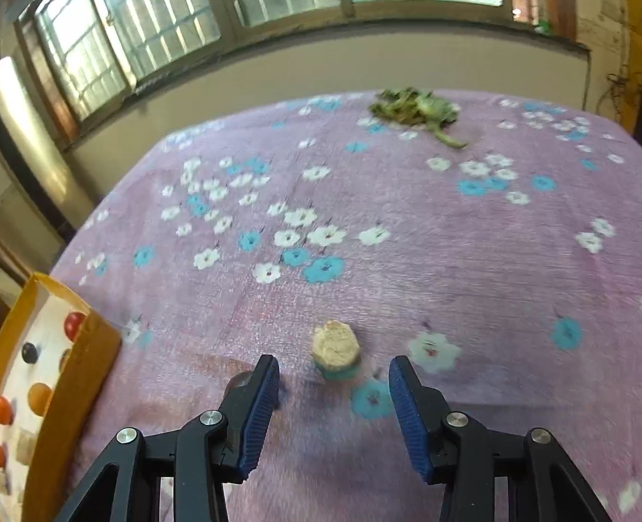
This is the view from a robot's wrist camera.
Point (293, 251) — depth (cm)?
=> Looks like 21.0 cm.
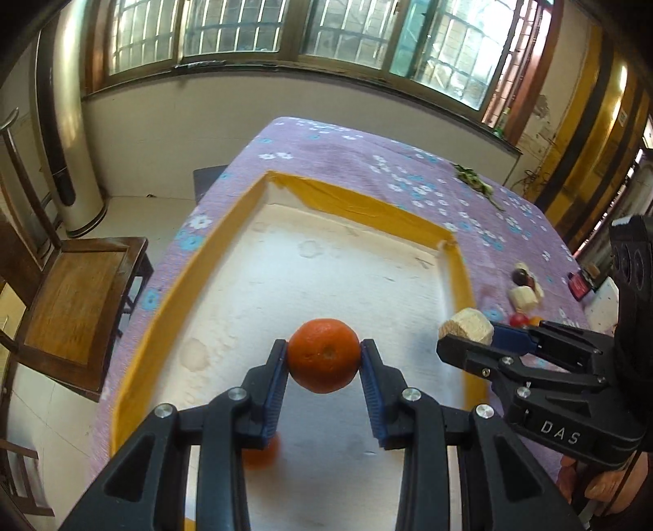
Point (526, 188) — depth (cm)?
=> Looks like 112.2 cm.
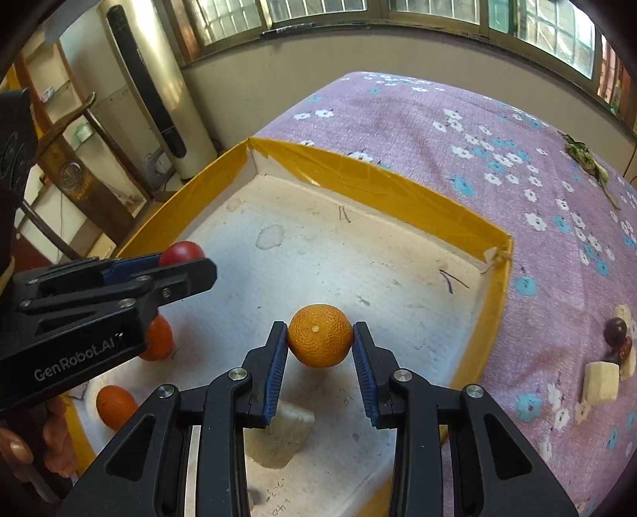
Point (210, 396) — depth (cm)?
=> Looks like 6.2 cm.
